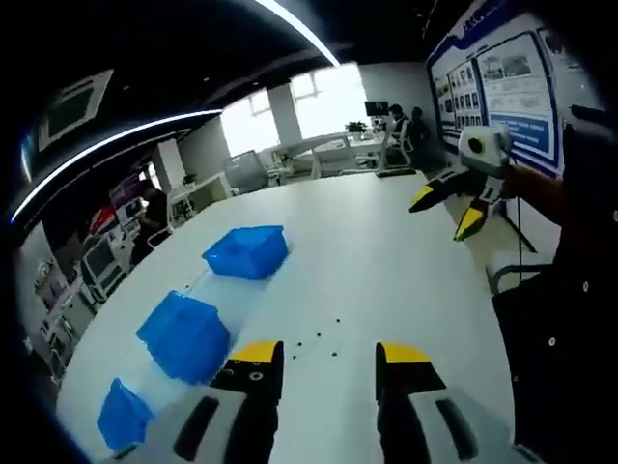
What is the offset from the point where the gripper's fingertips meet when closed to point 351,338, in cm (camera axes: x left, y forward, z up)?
(-3.6, 10.7, -5.6)

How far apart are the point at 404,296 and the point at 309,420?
20.2 centimetres

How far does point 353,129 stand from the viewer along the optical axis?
276.1cm

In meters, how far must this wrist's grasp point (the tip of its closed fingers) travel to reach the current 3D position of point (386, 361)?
0.053

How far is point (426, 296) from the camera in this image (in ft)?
0.834

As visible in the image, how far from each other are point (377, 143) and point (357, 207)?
186.6 centimetres

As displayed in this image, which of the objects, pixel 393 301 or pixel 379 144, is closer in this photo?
pixel 393 301

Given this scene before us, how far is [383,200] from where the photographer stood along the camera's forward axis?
54.9 centimetres

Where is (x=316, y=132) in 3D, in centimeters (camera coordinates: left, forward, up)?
(17.3, 412.8, 273.3)

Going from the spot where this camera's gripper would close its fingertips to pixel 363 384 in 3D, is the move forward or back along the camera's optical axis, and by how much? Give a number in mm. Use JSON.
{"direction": "forward", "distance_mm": 55}

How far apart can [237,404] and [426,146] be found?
15.733ft

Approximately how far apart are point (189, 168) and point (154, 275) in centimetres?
628.1

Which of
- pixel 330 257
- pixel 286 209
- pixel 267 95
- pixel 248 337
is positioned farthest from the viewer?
pixel 267 95

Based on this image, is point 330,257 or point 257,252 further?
point 330,257

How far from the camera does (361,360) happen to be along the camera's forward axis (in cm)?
20.4

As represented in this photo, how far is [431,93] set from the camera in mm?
2848

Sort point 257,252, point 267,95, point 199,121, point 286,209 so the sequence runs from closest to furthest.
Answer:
point 257,252 → point 286,209 → point 267,95 → point 199,121

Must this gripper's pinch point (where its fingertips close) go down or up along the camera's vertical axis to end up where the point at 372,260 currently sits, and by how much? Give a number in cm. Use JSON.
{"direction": "up", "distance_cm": 3.5}

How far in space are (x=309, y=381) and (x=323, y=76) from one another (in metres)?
5.092

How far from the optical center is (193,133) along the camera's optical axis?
14.059ft

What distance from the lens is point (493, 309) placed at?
0.195 meters

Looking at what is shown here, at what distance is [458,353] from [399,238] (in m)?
0.253

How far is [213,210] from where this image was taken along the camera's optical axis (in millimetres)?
946

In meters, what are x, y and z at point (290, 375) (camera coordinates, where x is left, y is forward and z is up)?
(0.039, 0.204, -0.145)

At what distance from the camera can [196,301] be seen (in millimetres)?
269

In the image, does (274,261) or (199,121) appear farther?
(199,121)

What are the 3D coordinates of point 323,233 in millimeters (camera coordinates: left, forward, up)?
(-1, 463, 41)
